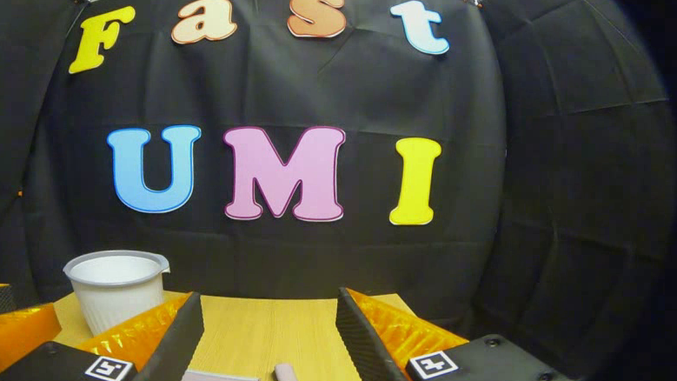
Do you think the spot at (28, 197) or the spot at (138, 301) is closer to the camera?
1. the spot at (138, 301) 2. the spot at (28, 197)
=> 1
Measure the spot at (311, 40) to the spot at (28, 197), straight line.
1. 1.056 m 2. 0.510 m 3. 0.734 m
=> 1
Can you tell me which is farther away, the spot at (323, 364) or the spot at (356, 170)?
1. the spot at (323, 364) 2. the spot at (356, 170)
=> 2
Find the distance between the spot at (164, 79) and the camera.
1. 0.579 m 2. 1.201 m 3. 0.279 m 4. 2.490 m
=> 1
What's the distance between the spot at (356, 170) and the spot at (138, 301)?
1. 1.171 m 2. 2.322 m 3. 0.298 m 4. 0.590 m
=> 4
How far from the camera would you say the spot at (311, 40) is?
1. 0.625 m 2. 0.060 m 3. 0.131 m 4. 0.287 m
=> 1
